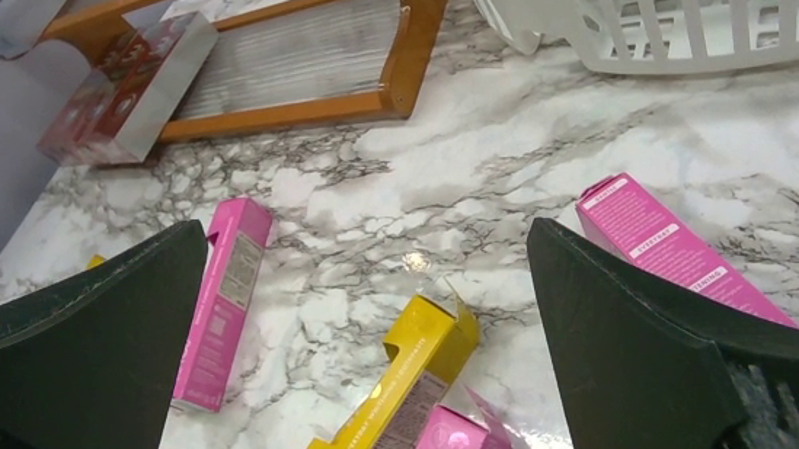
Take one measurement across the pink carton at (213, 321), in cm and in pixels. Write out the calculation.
Physical size: about 15.7 cm
Edge pixels: (191, 406), (247, 199)
Size in pixels = sqrt((247 - 191)^2 + (406 - 199)^2) = 214 px
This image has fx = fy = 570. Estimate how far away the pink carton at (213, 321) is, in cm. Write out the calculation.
Depth = focal length * physical size / size in pixels = 570 * 15.7 / 214 = 41.8 cm
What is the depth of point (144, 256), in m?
0.116
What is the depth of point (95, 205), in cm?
65.7
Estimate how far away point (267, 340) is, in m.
0.413
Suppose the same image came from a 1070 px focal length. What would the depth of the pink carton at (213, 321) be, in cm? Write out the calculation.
Depth = focal length * physical size / size in pixels = 1070 * 15.7 / 214 = 78.5 cm
